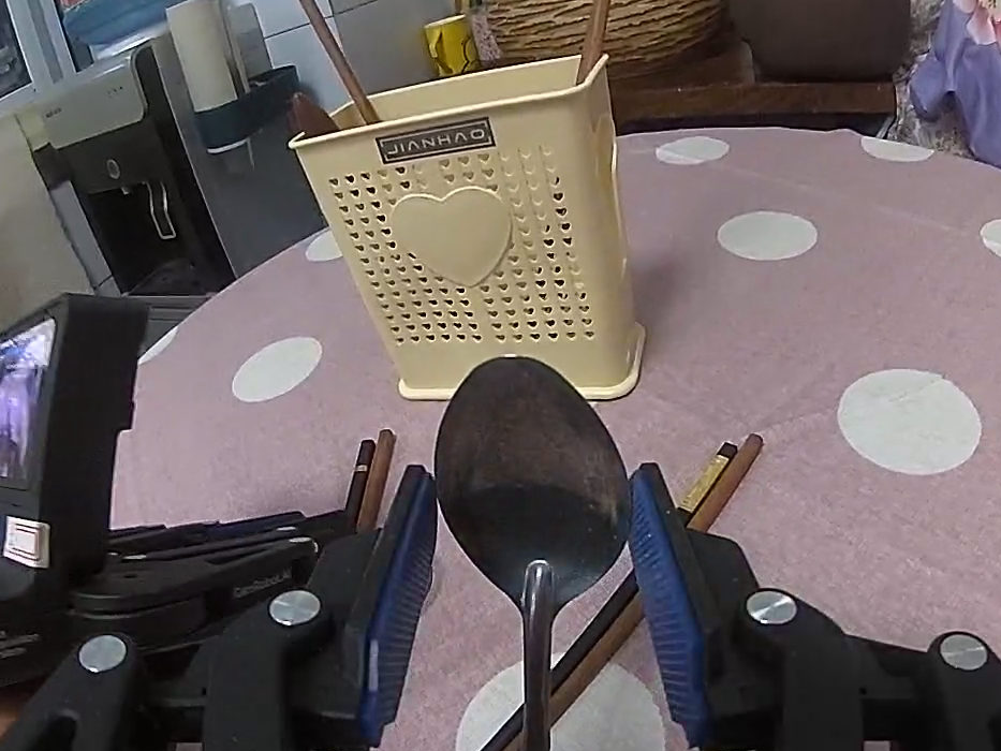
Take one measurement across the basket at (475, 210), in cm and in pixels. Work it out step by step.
Physical span: about 13.5 cm
Edge pixels: (344, 259), (622, 223)
Span in the image = sqrt((622 - 344)^2 + (259 - 223)^2) = 280 px
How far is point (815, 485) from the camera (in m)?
0.25
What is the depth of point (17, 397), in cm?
14.5
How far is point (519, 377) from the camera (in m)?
0.13
